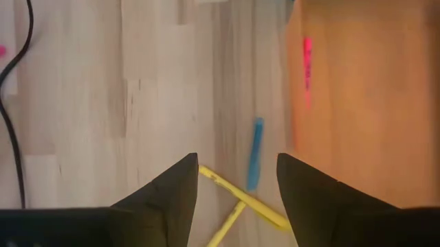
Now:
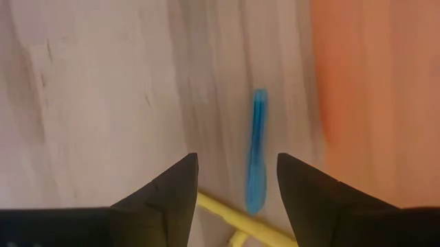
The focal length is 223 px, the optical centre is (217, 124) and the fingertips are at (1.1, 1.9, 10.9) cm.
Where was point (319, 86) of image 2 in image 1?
[292, 120]
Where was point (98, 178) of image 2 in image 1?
[155, 162]
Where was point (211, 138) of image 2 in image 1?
[229, 144]
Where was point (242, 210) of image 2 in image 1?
[243, 189]
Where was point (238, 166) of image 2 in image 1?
[243, 161]
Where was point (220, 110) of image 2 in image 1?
[236, 127]
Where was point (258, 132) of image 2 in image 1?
[257, 142]
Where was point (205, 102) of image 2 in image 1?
[228, 122]
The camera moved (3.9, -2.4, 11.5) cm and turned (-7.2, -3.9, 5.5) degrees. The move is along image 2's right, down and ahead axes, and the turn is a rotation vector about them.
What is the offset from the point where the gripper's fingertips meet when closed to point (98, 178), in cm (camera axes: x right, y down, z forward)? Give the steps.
In image 1: (155, 162)
Lens distortion: small
Corrected for the turn = (155, 162) rotated by (7.2, 3.9, -5.5) degrees = (174, 138)
Shift in x = 174 - 98 = 76 px
Pixels from centre = 174 - 217 = -43 px
Depth = (focal length * move right - pixels from centre * move ahead) / shift = (223 * 3.9 - (-43) * 11.5) / 76 = (869.7 - (-494.5)) / 76 = 1364.2 / 76 = 17.9 cm
Right of the camera = (x - centre x) * depth / focal length = (98 - 217) * 17.9 / 223 = -9.6 cm
Down from the camera = (y - centre y) * depth / focal length = (178 - 124) * 17.9 / 223 = 4.3 cm
From the fingertips = (right, down, depth) - fingertips = (-9.6, 4.3, 17.9) - (1.1, 1.9, 10.9) = (-10.7, 2.4, 7.0) cm
Between the fingers? no
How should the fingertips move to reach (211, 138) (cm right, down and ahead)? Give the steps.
In image 1: (229, 144)
Lens distortion: small
Corrected for the turn = (229, 144) rotated by (7.2, 3.9, -5.5) degrees = (245, 114)
Shift in x = 245 - 211 = 34 px
Pixels from centre = 245 - 217 = 28 px
Depth = (focal length * move right - pixels from centre * move ahead) / shift = (223 * 3.9 - 28 * 11.5) / 34 = (869.7 - 322) / 34 = 547.7 / 34 = 16.1 cm
Right of the camera = (x - centre x) * depth / focal length = (211 - 217) * 16.1 / 223 = -0.4 cm
Down from the camera = (y - centre y) * depth / focal length = (138 - 124) * 16.1 / 223 = 1.0 cm
From the fingertips = (right, down, depth) - fingertips = (-0.4, 1.0, 16.1) - (1.1, 1.9, 10.9) = (-1.5, -0.9, 5.2) cm
Between the fingers? no
